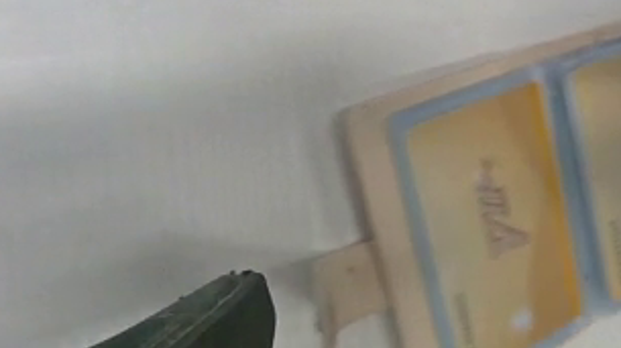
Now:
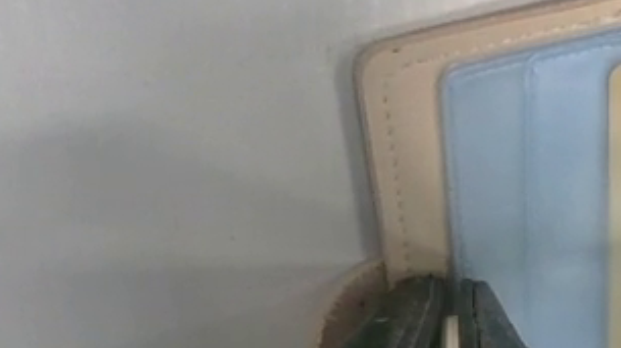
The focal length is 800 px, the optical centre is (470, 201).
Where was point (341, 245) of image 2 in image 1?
[346, 222]
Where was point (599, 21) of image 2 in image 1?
[473, 82]
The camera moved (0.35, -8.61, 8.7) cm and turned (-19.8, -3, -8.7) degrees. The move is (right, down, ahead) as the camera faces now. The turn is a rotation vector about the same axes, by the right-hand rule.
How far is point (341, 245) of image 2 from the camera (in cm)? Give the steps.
Same point in image 1: (346, 222)
Lens distortion: small
Corrected for the turn = (346, 222) rotated by (19.8, 3, 8.7) degrees = (403, -79)
Disparity in y = -79 - 245 = -324 px
Pixels from centre = -79 - 201 = -280 px
Depth = (focal length * move down - pixels from centre * move ahead) / disparity = (800 * (-8.61) - (-280) * 8.7) / (-324) = (-6888 - (-2436)) / (-324) = -4452 / (-324) = 13.7 cm
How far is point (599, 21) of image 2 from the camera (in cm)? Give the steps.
Same point in image 1: (473, 82)
Lens distortion: small
Corrected for the turn = (473, 82) rotated by (19.8, 3, 8.7) degrees = (561, -223)
Disparity in y = -223 - 21 = -244 px
Pixels from centre = -223 - 201 = -424 px
Depth = (focal length * move down - pixels from centre * move ahead) / disparity = (800 * (-8.61) - (-424) * 8.7) / (-244) = (-6888 - (-3688.8)) / (-244) = -3199.2 / (-244) = 13.1 cm
